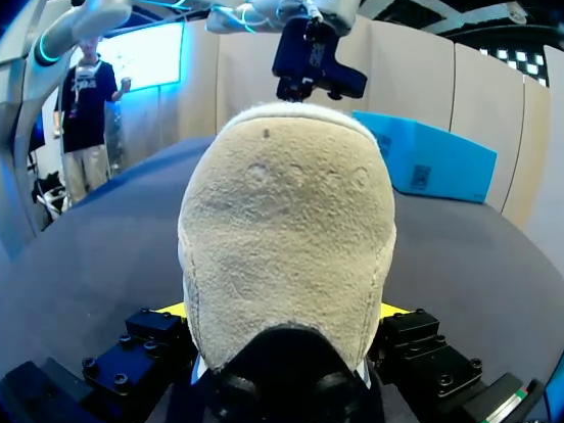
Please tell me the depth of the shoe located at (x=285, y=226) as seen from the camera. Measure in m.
Maybe 0.060m.
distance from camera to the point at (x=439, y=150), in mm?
322mm from the camera.
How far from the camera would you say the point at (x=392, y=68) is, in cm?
Looks like 137.2cm.
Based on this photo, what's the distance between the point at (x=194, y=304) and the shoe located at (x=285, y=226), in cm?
Estimated: 4.0cm.
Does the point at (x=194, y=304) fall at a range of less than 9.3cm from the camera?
Yes.
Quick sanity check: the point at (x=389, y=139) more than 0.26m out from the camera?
Yes.
